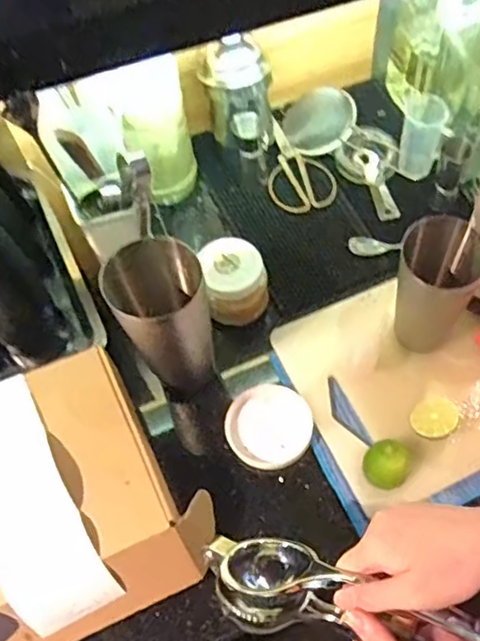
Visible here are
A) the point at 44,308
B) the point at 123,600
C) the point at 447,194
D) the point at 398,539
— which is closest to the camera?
the point at 398,539

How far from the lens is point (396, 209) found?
0.769 meters

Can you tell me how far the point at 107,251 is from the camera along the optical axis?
635 millimetres

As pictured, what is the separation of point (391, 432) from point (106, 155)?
0.405 metres

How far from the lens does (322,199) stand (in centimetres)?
79.0

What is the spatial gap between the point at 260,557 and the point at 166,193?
49.8 centimetres

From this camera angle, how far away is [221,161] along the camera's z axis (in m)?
0.834

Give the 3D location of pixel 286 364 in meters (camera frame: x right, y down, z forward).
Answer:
(0.053, 0.051, 0.656)

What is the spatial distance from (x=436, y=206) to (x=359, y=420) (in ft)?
1.004

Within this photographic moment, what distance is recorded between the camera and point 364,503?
561 mm

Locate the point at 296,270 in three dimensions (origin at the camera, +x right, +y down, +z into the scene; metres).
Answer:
(0.081, -0.063, 0.829)

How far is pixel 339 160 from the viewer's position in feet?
2.698

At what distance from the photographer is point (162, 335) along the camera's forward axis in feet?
1.766

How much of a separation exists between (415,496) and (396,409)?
10.6cm

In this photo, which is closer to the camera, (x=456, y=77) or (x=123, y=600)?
(x=123, y=600)

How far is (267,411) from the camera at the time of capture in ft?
2.070

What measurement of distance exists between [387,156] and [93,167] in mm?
370

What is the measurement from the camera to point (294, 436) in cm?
61.4

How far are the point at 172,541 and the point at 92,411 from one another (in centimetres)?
14.7

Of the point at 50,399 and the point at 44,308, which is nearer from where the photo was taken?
the point at 50,399

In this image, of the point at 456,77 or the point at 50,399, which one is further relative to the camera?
the point at 456,77

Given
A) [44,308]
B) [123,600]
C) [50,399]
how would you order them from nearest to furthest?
1. [123,600]
2. [50,399]
3. [44,308]

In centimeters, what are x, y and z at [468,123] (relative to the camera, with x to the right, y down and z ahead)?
(31.5, -26.2, 83.0)
